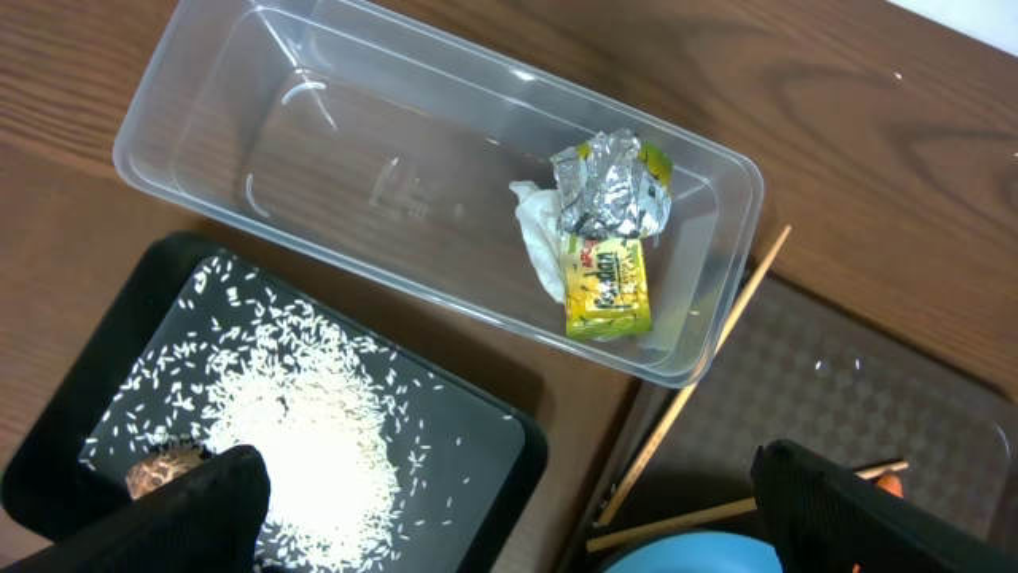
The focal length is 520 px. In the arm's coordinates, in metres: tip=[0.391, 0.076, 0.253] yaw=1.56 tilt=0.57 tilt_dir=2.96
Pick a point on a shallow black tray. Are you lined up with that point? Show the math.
Shallow black tray: pixel (58, 495)
Where the gripper would land: (469, 379)
Error right in the image ~ -0.249 m
Error up in the image ~ -0.072 m
Image right, in the arm's axes = (cos(yaw), sin(yaw)) = (cos(1.56), sin(1.56)) = (0.011, 1.000)
Image up, in the arm's axes = (-sin(yaw), cos(yaw)) = (-1.000, 0.011)
Move = error right * image right + error up * image up = -0.249 * (0.011, 1.000) + (-0.072) * (-1.000, 0.011) = (0.069, -0.250) m
Goal = tip + move = (0.391, 0.076) + (0.069, -0.250) = (0.460, -0.174) m
Length of the move = sqrt(0.069**2 + (-0.250)**2) = 0.259 m
Lined up (within 0.02 m)? 0.259 >= 0.02, so no
